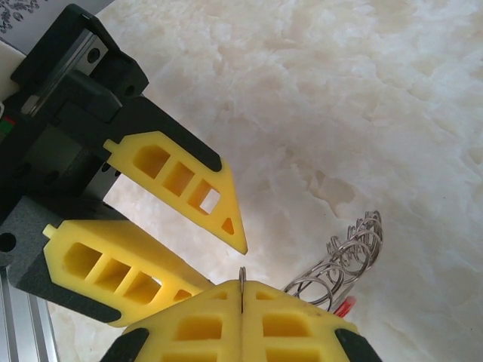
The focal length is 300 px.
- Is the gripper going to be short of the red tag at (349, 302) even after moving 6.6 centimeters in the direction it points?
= Yes
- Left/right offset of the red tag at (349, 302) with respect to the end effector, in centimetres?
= right by 7.6
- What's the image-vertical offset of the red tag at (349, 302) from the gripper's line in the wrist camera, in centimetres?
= down by 9.3
